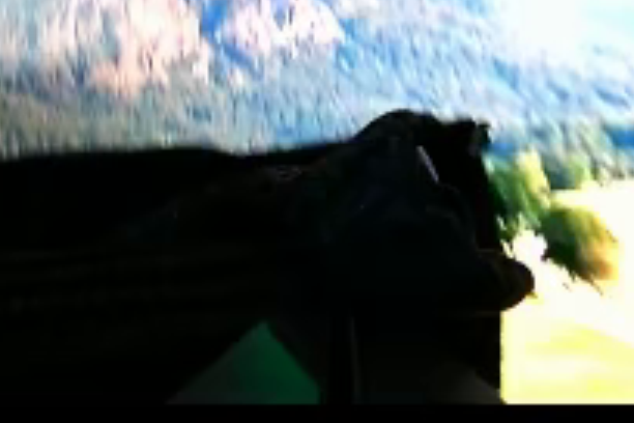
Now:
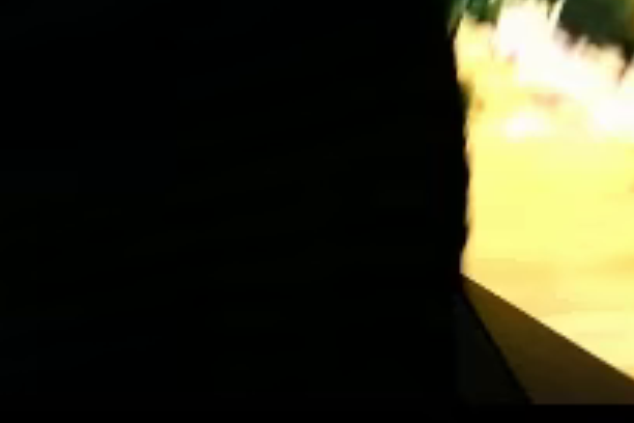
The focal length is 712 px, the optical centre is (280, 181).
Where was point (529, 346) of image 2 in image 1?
on the gripper
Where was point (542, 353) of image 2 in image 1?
on the gripper
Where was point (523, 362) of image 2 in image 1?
on the gripper
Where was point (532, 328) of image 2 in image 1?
on the gripper
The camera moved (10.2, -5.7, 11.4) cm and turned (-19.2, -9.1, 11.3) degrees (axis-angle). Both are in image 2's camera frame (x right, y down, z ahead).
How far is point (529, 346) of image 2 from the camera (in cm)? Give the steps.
Same point in image 1: it moves with the camera, so can't triangulate
Depth ≈ 12.5 cm
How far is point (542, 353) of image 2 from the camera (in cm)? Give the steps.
Same point in image 1: it moves with the camera, so can't triangulate
Depth ≈ 12.2 cm
